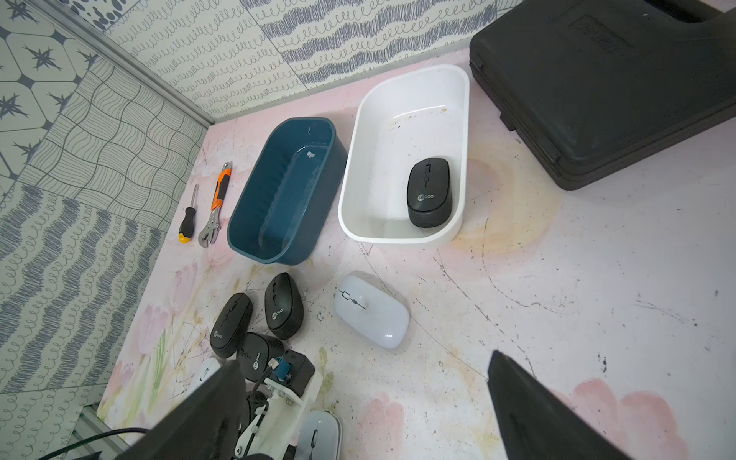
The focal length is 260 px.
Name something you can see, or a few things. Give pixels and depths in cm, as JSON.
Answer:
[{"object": "white box", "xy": [398, 100], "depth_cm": 41.3}, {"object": "black mouse", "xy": [428, 190], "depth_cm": 34.0}]

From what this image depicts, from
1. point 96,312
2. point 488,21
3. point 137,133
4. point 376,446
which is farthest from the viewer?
point 137,133

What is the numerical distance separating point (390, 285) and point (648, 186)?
0.29 m

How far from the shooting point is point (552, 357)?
9.92 inches

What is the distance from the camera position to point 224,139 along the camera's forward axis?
705 mm

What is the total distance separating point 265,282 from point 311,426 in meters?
0.22

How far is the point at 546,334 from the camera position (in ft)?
0.85

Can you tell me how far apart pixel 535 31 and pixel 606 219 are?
0.22 metres

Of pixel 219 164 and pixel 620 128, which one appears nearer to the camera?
pixel 620 128

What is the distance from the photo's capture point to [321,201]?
1.346 ft

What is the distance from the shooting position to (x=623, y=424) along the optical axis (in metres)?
0.22

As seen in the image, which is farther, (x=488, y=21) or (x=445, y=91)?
(x=488, y=21)

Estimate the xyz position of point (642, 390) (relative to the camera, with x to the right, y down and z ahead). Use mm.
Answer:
(238, 132, 219)

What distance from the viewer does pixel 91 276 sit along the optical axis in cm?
58.3

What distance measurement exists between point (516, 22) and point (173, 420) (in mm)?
453

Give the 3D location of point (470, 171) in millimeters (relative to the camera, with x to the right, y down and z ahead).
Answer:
(146, -68, 354)

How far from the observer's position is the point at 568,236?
27.9cm

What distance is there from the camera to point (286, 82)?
2.039ft
